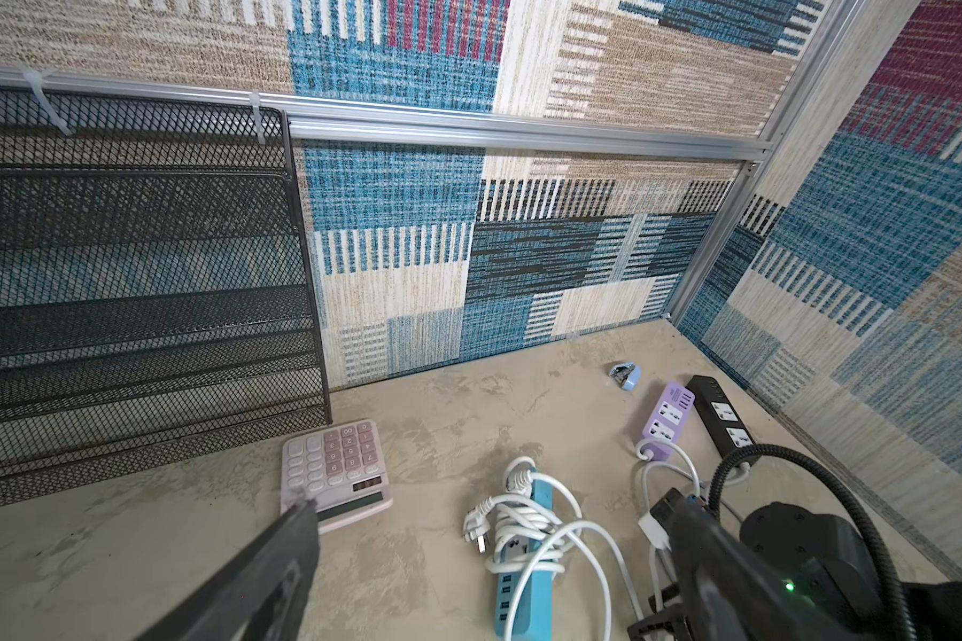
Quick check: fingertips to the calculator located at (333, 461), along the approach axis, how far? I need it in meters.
Around 0.27 m forward.
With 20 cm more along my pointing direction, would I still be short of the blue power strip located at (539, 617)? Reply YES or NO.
NO
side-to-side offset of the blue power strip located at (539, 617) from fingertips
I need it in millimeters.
42 mm to the right, approximately.
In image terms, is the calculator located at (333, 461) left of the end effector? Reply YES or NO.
YES
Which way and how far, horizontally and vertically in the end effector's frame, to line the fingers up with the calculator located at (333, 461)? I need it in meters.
Shift 0.21 m to the left and 0.28 m down.
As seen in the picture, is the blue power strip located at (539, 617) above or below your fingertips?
In the picture, the blue power strip located at (539, 617) is below the fingertips.
